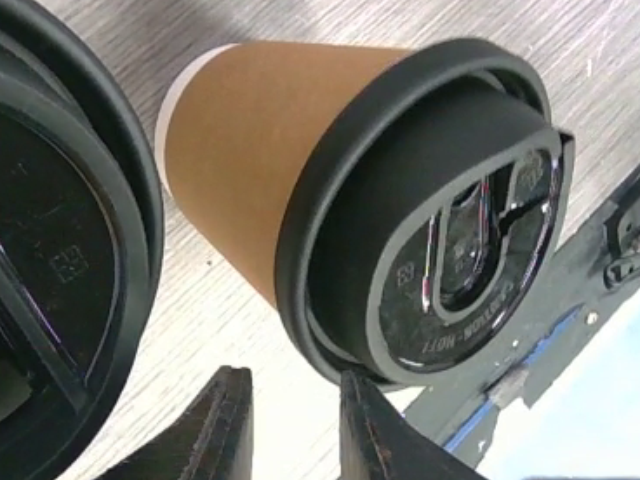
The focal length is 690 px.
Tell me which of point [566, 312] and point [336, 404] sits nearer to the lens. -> Point [336, 404].
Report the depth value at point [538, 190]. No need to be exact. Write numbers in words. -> Sixteen centimetres.
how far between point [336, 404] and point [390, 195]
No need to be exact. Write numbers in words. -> Twenty-one centimetres.
